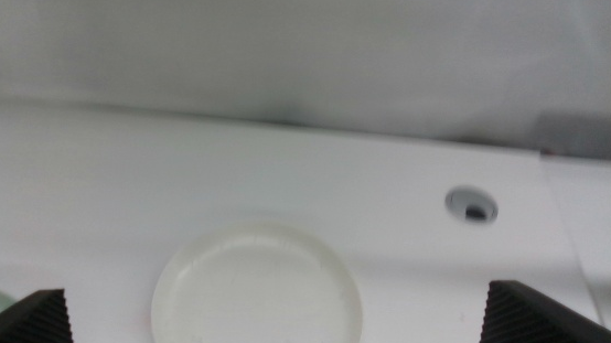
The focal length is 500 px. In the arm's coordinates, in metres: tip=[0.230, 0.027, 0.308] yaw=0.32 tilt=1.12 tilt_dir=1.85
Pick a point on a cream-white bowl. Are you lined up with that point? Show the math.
Cream-white bowl: at (257, 302)
Spot straight below the gripper: below the image
Error right in the image ≈ 0.012 m
Error up in the image ≈ 0.180 m
Image right, in the arm's axes = (cos(yaw), sin(yaw)) = (cos(0.32), sin(0.32)) = (0.949, 0.315)
Image up, in the arm's axes = (-sin(yaw), cos(yaw)) = (-0.315, 0.949)
Move = error right × image right + error up × image up = 0.012 × (0.949, 0.315) + 0.180 × (-0.315, 0.949) = (-0.045, 0.175) m
Target = tip + move = (0.230, 0.027) + (-0.045, 0.175) = (0.185, 0.202) m
Length of the move = √((-0.045)² + 0.175²) = 0.181 m
Lined up (within 0.02 m)? 0.181 ≥ 0.02, so no
